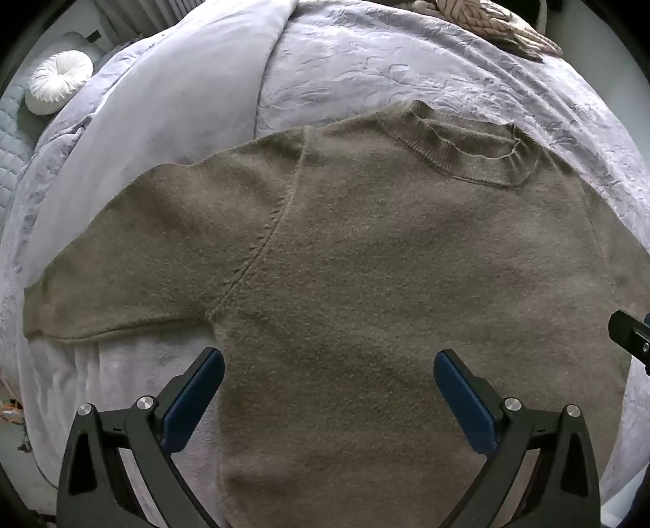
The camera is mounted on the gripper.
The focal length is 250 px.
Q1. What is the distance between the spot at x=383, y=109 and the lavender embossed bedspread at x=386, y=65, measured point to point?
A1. about 106 millimeters

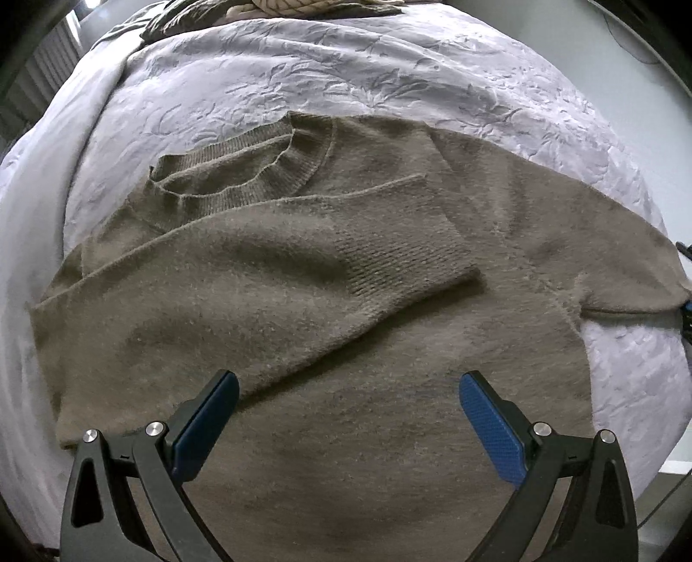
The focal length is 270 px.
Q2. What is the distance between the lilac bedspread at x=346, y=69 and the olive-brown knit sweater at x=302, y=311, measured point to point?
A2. about 241 millimeters

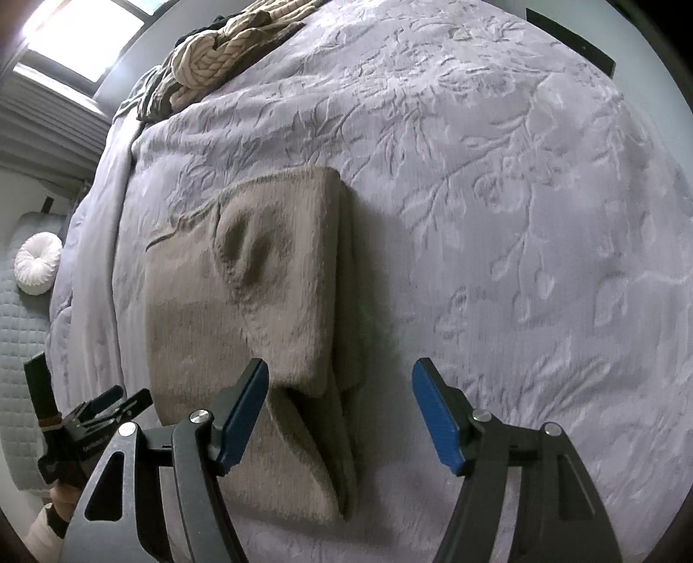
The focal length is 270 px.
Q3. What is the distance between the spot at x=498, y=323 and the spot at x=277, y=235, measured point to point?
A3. about 155 millimeters

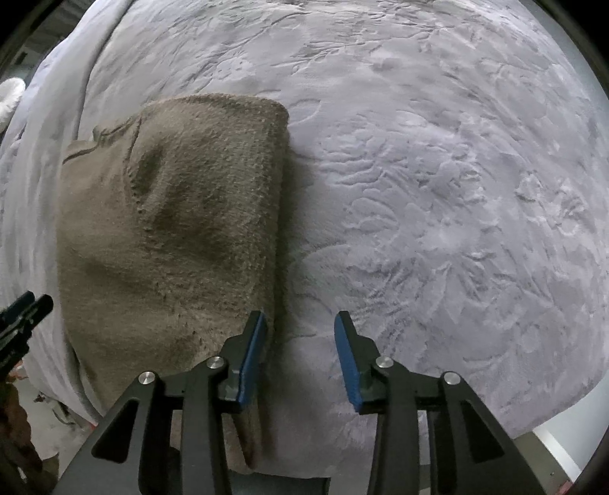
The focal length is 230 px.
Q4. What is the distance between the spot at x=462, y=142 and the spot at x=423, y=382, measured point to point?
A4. about 152 millimeters

